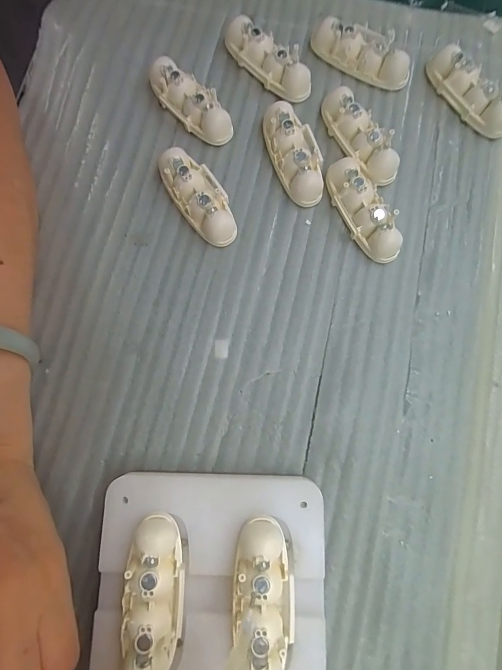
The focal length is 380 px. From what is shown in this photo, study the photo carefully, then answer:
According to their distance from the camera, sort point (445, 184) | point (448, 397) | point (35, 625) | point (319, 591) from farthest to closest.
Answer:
1. point (445, 184)
2. point (448, 397)
3. point (319, 591)
4. point (35, 625)

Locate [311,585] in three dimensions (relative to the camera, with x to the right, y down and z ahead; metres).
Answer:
(0.026, 0.110, 0.165)

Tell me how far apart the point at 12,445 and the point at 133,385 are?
5.8cm

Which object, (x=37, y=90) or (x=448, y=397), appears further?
(x=37, y=90)

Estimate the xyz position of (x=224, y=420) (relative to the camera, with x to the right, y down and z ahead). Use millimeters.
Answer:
(-14, 45, 198)

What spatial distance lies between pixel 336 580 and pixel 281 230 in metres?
0.183

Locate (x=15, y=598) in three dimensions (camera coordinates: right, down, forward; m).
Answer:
(-0.078, 0.088, 0.126)

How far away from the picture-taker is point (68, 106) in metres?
0.234

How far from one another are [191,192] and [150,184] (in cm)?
3.2

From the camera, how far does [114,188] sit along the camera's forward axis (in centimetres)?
22.3

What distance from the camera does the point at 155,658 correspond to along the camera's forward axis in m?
0.149

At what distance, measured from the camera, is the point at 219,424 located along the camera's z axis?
19.8 cm

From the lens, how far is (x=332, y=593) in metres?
0.182

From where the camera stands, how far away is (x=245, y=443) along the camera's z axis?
19.6 cm

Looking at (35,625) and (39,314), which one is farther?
(39,314)

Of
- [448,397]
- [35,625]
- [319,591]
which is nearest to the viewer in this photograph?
[35,625]

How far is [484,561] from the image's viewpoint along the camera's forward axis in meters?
0.183

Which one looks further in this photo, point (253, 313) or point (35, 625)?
point (253, 313)

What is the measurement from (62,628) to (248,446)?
0.101 m

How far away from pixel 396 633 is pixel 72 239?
262 millimetres

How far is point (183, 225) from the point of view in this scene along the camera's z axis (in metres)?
0.219

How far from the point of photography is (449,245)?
0.704 feet

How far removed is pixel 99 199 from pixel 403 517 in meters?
0.238
